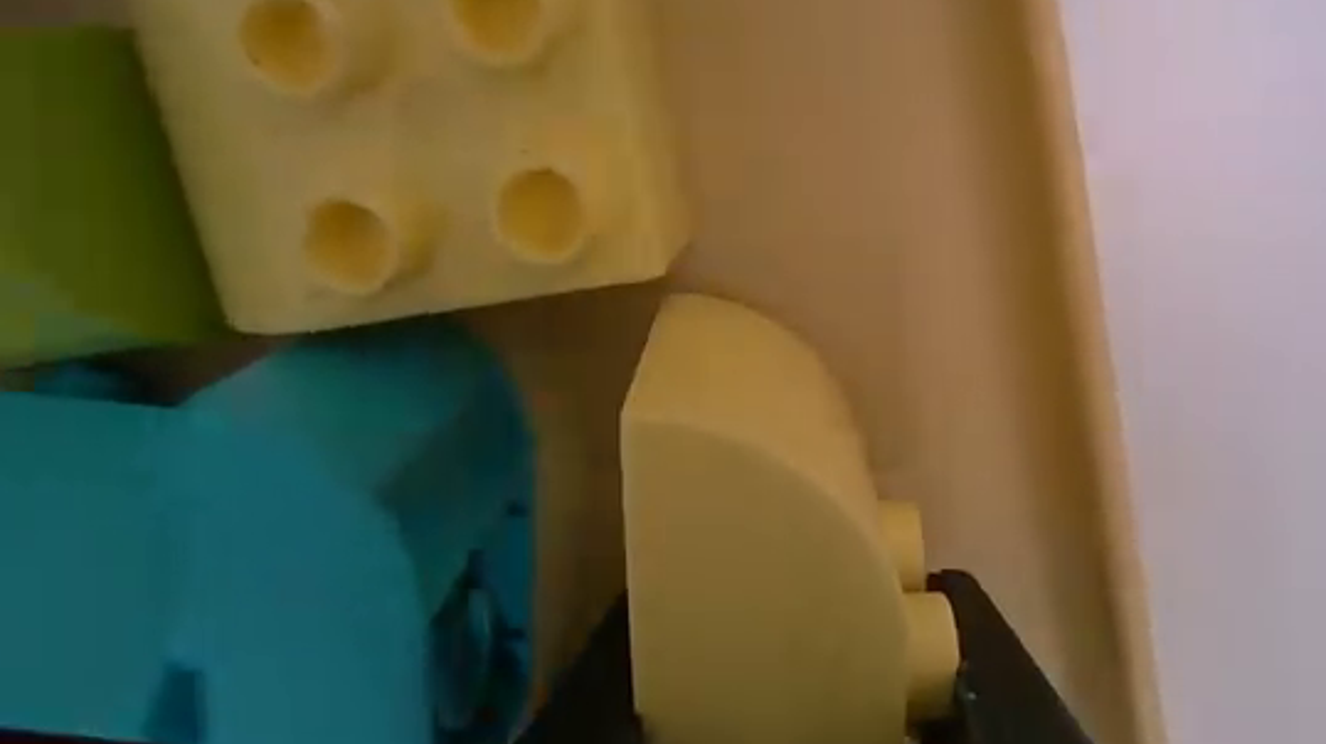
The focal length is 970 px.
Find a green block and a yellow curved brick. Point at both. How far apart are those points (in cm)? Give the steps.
Green block: at (82, 190), depth ≈ 8.0 cm
Yellow curved brick: at (745, 543), depth ≈ 7.0 cm
Difference in the image plane ≈ 6.3 cm
Depth difference = 8.0 - 7.0 = 1.0 cm
Distance = sqrt(difference in the image plane^2 + depth difference^2) = sqrt(6.3^2 + 1.0^2) = 6.4 cm
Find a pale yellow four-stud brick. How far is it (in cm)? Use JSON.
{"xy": [427, 124], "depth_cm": 7.8}
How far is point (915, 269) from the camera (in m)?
0.102
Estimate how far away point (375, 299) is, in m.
0.083
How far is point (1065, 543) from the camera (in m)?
0.110
